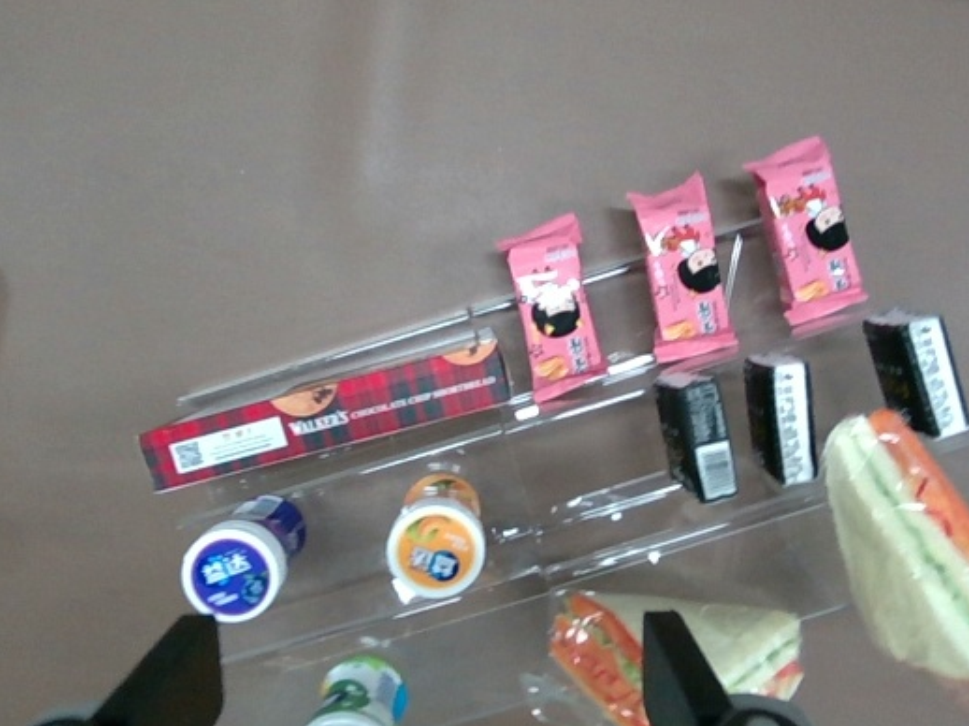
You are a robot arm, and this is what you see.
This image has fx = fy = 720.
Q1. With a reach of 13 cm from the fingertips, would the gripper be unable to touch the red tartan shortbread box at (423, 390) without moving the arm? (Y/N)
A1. Y

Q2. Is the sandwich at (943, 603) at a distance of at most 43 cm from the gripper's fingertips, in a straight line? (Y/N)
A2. Y

